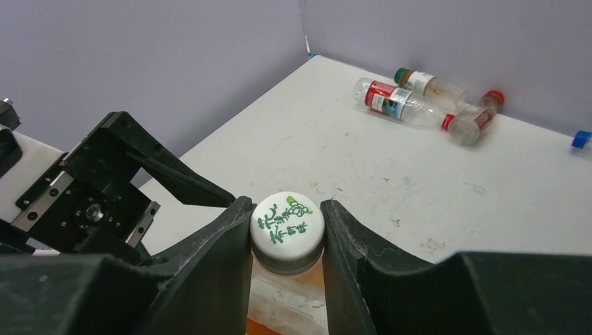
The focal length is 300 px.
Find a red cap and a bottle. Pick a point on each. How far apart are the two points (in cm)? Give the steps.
Red cap: pixel (494, 93), depth ~ 62.6 cm
Bottle: pixel (389, 100), depth ~ 65.9 cm
Offset across the image ~ 21.2 cm
Depth offset = 65.9 - 62.6 = 3.3 cm
Distance = sqrt(offset across the image**2 + depth offset**2) = sqrt(21.2**2 + 3.3**2) = 21.5 cm
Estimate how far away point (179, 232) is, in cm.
61.8
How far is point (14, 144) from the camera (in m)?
0.197
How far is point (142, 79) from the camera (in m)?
0.665
